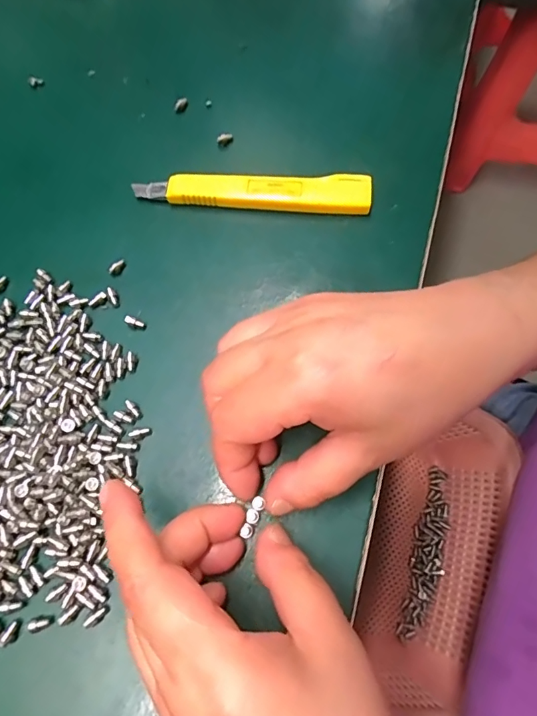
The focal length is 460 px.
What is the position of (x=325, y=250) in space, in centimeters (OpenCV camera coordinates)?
(3.1, -5.9, 25.5)

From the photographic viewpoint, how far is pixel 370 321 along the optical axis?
179 millimetres

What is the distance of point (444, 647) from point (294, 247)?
12.73 inches

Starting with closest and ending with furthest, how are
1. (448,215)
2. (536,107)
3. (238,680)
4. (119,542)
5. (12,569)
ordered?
(238,680)
(119,542)
(12,569)
(448,215)
(536,107)

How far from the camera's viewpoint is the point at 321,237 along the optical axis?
25.6cm

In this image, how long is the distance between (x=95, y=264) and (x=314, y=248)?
122 millimetres

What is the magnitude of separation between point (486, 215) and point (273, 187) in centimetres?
114.7

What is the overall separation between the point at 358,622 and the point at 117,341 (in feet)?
0.989

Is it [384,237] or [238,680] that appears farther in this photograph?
[384,237]

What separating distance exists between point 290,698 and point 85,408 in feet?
0.502

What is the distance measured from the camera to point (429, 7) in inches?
12.62

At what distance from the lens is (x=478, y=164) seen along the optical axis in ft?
3.600

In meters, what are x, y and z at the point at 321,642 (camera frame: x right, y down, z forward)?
(0.018, 0.096, 0.157)

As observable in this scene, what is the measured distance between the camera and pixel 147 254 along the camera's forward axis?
260 mm

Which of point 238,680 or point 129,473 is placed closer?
point 238,680

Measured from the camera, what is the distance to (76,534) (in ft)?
0.680

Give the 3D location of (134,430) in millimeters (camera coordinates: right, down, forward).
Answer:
(-64, 35, 223)

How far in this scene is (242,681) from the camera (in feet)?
0.459

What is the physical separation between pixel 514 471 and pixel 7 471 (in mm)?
346

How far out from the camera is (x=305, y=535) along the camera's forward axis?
21.0 cm

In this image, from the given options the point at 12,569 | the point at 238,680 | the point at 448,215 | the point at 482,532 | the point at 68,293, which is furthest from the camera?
the point at 448,215

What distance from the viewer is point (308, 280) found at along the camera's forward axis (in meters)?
0.250

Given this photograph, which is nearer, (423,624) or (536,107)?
(423,624)
